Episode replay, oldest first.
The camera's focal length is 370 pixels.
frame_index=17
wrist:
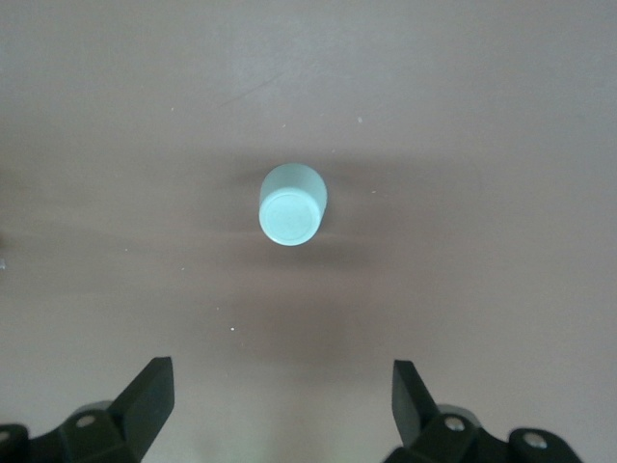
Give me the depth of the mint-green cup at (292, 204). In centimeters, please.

33.7

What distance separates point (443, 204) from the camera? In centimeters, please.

42.1

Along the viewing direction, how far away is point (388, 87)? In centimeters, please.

38.1

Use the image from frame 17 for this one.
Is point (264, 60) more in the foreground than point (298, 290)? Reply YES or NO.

YES

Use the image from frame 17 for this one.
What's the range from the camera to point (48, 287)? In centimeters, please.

45.9

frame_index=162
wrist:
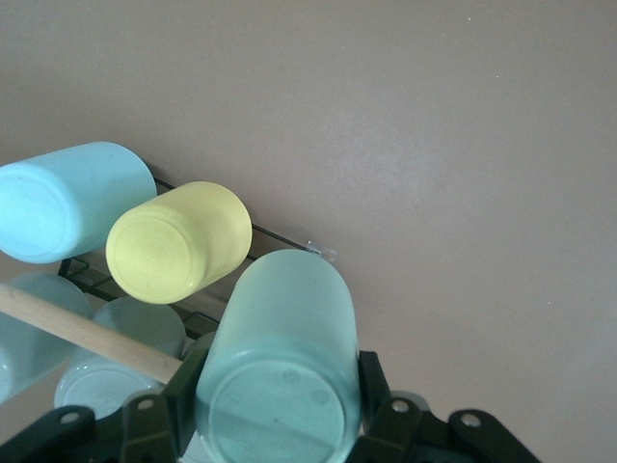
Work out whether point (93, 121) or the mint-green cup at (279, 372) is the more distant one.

point (93, 121)

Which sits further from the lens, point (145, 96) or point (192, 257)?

point (145, 96)

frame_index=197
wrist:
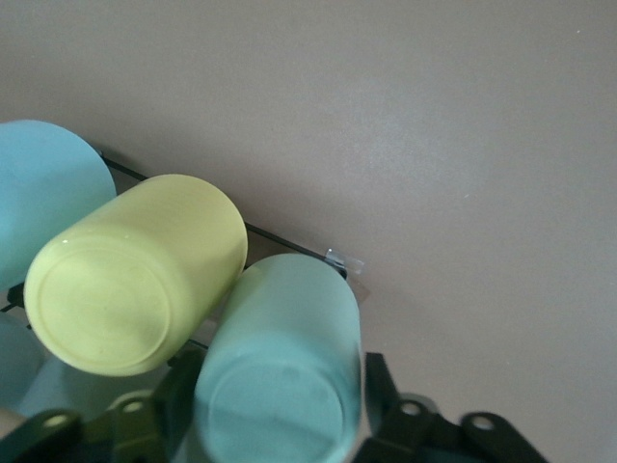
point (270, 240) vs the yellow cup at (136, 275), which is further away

point (270, 240)

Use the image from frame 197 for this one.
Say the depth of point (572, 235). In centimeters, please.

28.9

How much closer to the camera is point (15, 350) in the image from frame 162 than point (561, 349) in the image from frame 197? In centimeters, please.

8.5

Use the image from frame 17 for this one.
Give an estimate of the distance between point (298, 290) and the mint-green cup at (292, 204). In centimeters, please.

15.4

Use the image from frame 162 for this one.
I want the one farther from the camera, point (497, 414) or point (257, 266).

point (497, 414)

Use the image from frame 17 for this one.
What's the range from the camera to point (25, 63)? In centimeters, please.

37.5

